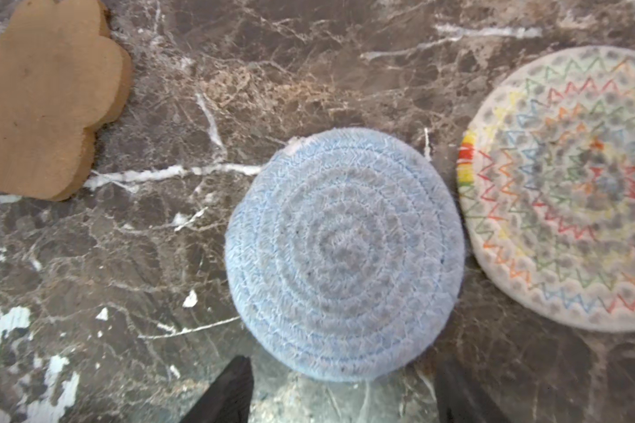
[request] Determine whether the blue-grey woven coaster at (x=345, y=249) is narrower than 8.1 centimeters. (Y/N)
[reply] N
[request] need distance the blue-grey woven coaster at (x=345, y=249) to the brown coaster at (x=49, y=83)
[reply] about 20 centimeters
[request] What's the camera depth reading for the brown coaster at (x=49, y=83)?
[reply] about 18 centimeters
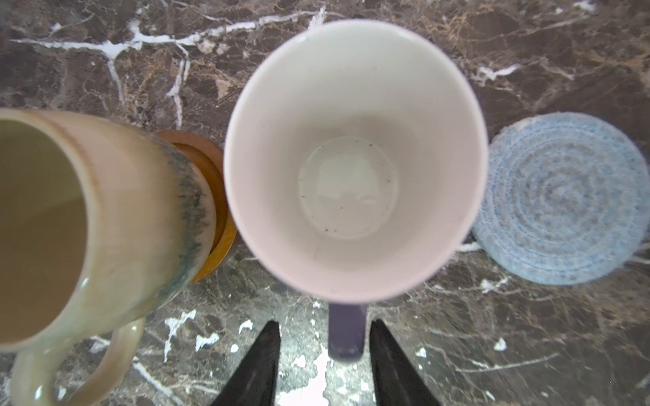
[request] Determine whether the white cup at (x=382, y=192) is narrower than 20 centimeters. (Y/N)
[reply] Y
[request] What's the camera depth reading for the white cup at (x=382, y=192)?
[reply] about 16 centimeters
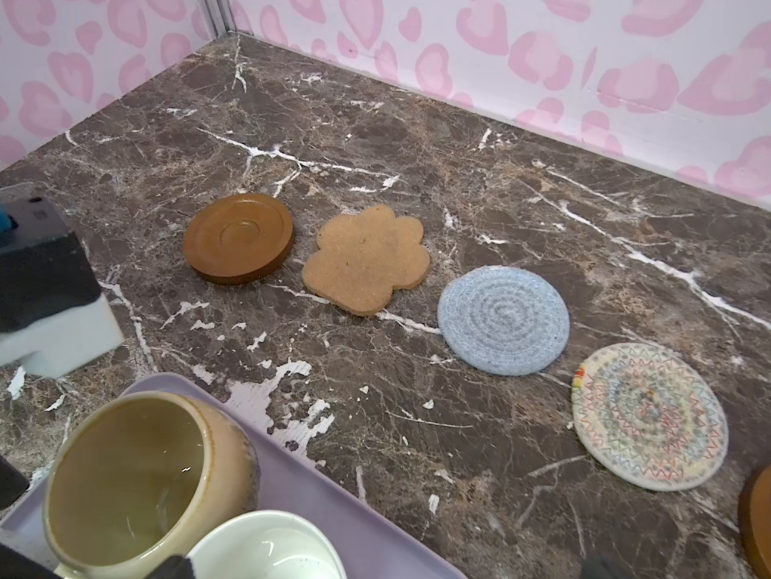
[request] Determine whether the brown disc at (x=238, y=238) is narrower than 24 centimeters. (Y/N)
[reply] Y
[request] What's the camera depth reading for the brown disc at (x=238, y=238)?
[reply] about 40 centimeters
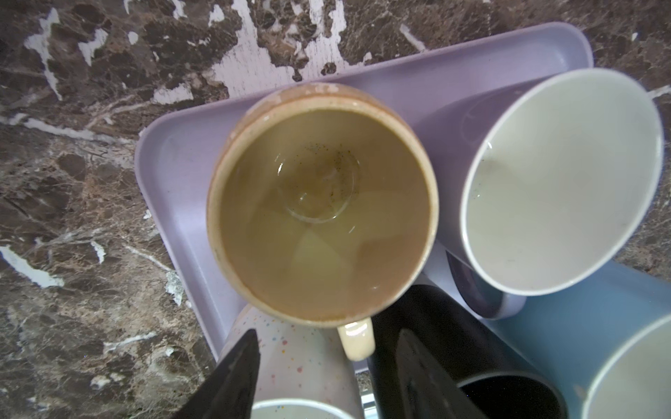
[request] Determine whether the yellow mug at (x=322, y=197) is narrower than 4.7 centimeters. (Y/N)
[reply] N
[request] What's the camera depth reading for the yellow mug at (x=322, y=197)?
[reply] about 16 centimeters
